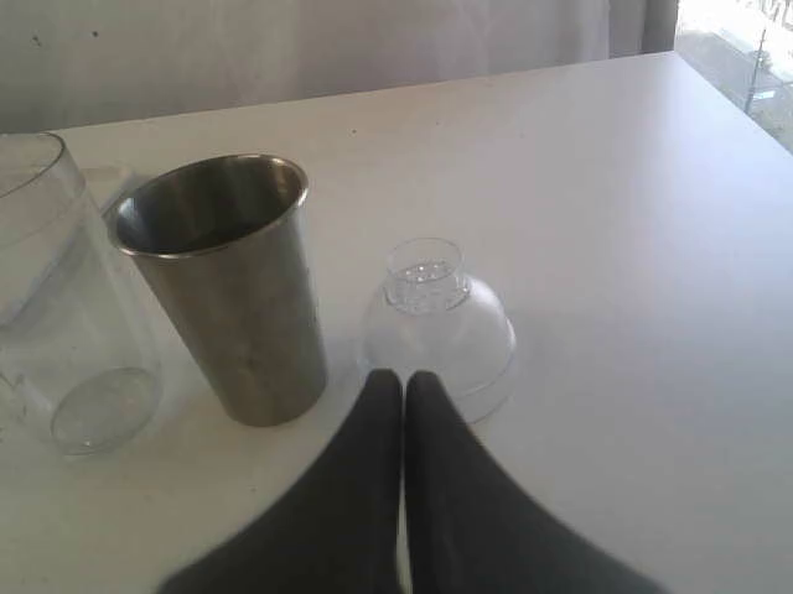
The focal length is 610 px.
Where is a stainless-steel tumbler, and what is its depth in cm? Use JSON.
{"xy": [236, 285], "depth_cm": 26.3}
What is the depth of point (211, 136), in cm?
69.2
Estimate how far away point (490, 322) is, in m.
0.343
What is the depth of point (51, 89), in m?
0.755
